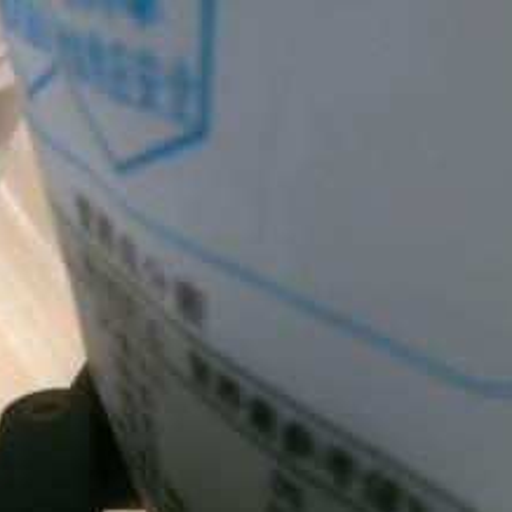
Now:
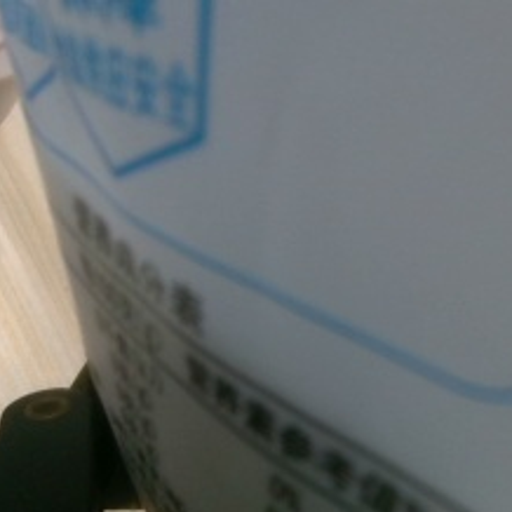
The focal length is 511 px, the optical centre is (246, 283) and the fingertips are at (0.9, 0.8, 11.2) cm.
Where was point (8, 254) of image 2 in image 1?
[55, 267]
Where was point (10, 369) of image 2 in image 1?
[71, 367]
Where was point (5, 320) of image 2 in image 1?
[61, 325]
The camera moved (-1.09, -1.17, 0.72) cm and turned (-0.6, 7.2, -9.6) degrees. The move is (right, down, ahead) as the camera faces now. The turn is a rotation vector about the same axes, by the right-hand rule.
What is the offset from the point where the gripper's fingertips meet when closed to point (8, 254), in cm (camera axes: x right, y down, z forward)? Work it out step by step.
In image 1: (55, 267)
Lens distortion: small
With the camera's turn undone = (55, 267) rotated by (0.6, -7.2, 9.6) degrees = (-16, 222)
Parallax in y = 222 - 254 = -32 px
Pixels from centre = 222 - 283 = -61 px
Depth = (focal length * move down - pixels from centre * move ahead) / parallax = (511 * (-1.17) - (-61) * 0.72) / (-32) = (-597.87 - (-43.92)) / (-32) = -553.95 / (-32) = 17.3 cm
Right of the camera = (x - centre x) * depth / focal length = (8 - 246) * 17.3 / 511 = -8.1 cm
Down from the camera = (y - centre y) * depth / focal length = (254 - 283) * 17.3 / 511 = -1.0 cm
Offset = (right, down, depth) - fingertips = (-8.1, -1.0, 17.3) - (0.9, 0.8, 11.2) = (-9.0, -1.8, 6.1) cm
Between the fingers? no
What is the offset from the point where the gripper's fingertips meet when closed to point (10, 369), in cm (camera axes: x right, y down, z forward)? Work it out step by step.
In image 1: (71, 367)
Lens distortion: small
With the camera's turn undone = (71, 367) rotated by (0.6, -7.2, 9.6) degrees = (-16, 328)
Parallax in y = 328 - 369 = -41 px
Pixels from centre = 328 - 283 = 45 px
Depth = (focal length * move down - pixels from centre * move ahead) / parallax = (511 * (-1.17) - 45 * 0.72) / (-41) = (-597.87 - 32.4) / (-41) = -630.27 / (-41) = 15.4 cm
Right of the camera = (x - centre x) * depth / focal length = (10 - 246) * 15.4 / 511 = -7.1 cm
Down from the camera = (y - centre y) * depth / focal length = (369 - 283) * 15.4 / 511 = 2.6 cm
Offset = (right, down, depth) - fingertips = (-7.1, 2.6, 15.4) - (0.9, 0.8, 11.2) = (-8.0, 1.8, 4.2) cm
Between the fingers? no
